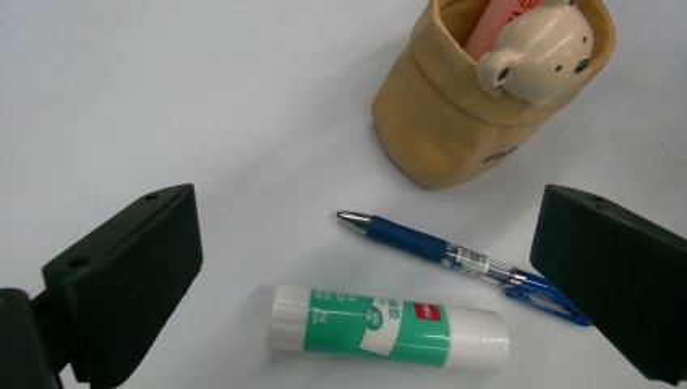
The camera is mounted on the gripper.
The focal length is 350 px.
What is the distance between the camera and the spot at pixel (381, 133) in cm? Return JSON. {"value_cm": 18.2}
What is the depth value of the blue pen at (452, 256) in cm? Return JSON. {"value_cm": 16.6}
Give the depth of the green-and-white glue stick at (389, 333) relative to the camera. Use cm. Return JSON. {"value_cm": 13.5}
Estimate how far from the lens the spot at pixel (250, 258) is. Use cm. Return JSON. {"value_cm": 16.2}
The spot at pixel (313, 33) vs the spot at pixel (431, 46): is the first one nearer the camera? Return JSON. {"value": false}
what's the gap in depth from the spot at pixel (269, 226) to the spot at pixel (366, 54)
Use cm. Return JSON. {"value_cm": 4.7}
What distance is the spot at pixel (91, 133) from the camera at in cm? Return JSON. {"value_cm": 17.3}
